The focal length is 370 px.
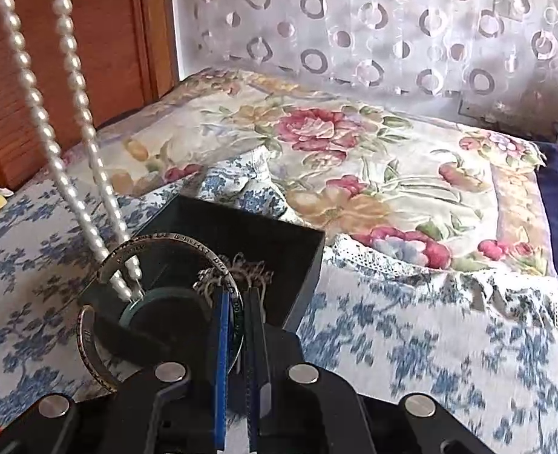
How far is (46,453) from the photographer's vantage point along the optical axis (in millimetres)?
49

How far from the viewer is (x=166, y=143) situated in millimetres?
979

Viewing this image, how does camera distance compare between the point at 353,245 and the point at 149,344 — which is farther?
the point at 353,245

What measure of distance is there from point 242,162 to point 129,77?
63.6cm

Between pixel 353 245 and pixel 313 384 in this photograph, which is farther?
pixel 353 245

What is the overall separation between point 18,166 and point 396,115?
1209 mm

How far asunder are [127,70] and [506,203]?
1.285 metres

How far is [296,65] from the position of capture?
6.526ft

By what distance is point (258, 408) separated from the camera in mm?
72

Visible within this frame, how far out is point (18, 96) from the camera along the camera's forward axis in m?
0.772

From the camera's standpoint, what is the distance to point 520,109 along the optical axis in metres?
1.623

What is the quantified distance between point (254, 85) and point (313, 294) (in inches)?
47.11

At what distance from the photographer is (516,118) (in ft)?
5.340

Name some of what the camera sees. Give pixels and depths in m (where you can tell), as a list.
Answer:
- blue-floral cushion (419, 373): 0.238 m
- black jewelry box (238, 240): 0.291 m
- necklace (22, 59)
- metal bangle (98, 343)

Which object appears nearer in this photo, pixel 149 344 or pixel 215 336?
pixel 215 336

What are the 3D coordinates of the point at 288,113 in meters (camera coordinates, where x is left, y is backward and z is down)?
(-0.036, -1.214, -0.378)

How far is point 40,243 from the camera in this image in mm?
325

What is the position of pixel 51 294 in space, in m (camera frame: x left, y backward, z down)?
(0.196, -0.278, 0.062)
